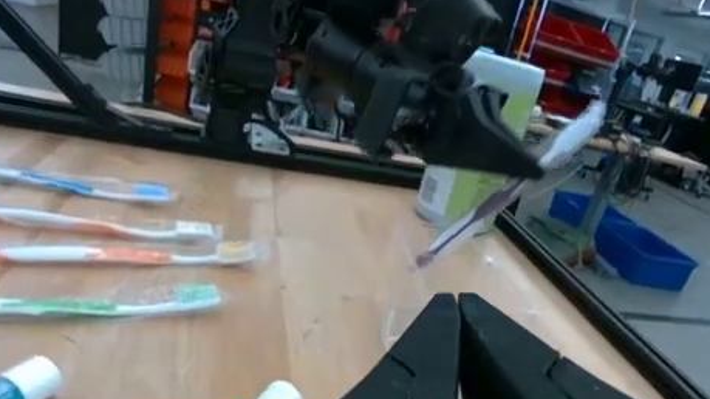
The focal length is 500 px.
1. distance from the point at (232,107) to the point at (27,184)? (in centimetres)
25.2 cm.
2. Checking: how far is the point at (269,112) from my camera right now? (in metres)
0.696 m.
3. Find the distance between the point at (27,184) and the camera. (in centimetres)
49.0 cm.
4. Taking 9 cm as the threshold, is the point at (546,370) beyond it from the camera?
No.
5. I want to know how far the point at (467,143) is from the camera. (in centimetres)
33.9 cm.
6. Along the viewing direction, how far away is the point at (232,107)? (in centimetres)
66.7 cm.
